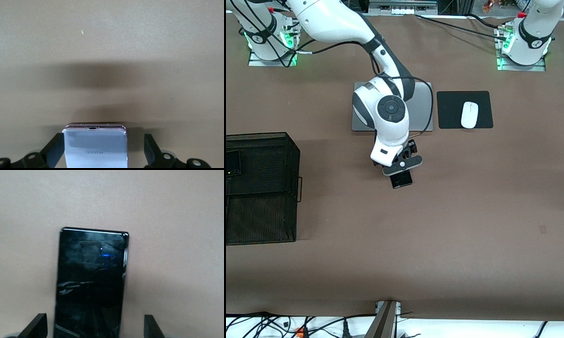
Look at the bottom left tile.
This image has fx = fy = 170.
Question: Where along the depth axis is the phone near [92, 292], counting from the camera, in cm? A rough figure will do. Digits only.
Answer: 17

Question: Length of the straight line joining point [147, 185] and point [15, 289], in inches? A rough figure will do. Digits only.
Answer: 7

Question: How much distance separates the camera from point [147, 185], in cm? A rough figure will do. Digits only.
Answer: 18

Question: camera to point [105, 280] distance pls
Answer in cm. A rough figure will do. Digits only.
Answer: 17

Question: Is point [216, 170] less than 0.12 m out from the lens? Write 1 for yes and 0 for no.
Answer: 0

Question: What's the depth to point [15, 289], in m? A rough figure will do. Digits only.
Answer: 0.18

